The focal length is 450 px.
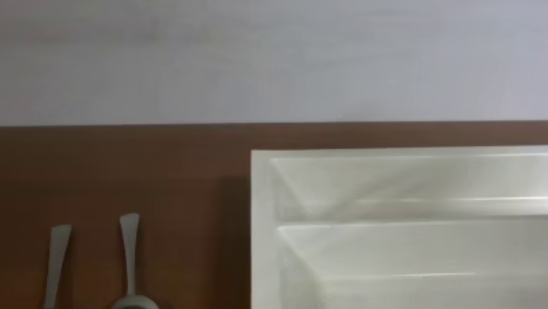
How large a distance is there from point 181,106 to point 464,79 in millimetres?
383

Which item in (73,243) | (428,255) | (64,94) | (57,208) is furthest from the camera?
(64,94)

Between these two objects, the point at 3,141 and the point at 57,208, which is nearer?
the point at 57,208

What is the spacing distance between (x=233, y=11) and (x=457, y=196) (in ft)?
1.131

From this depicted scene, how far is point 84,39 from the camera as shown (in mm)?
585

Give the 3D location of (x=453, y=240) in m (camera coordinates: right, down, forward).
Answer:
(0.139, 0.067, 0.346)

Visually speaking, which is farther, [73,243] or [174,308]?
[73,243]

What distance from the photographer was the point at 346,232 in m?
0.338

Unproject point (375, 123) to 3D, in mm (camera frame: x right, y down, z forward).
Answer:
(140, -42, 633)

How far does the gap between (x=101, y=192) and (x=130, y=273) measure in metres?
0.149

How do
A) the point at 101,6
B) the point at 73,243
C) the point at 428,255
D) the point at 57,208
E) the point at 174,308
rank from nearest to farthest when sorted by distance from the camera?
1. the point at 174,308
2. the point at 428,255
3. the point at 73,243
4. the point at 57,208
5. the point at 101,6

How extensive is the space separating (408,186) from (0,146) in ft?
1.683

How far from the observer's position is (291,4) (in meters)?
0.570

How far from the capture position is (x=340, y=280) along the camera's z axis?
0.355m

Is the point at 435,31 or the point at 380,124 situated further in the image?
the point at 380,124

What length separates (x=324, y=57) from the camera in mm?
597

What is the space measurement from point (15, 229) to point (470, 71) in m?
0.570

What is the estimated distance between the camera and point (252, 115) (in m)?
0.631

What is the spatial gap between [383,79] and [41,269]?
0.464m

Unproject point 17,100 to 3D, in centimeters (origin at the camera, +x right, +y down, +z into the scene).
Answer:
(-36.0, -7.6, 61.8)

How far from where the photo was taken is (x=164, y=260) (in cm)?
37.5

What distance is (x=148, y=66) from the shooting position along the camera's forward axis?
0.600 meters

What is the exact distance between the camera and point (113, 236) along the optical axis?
1.331 ft
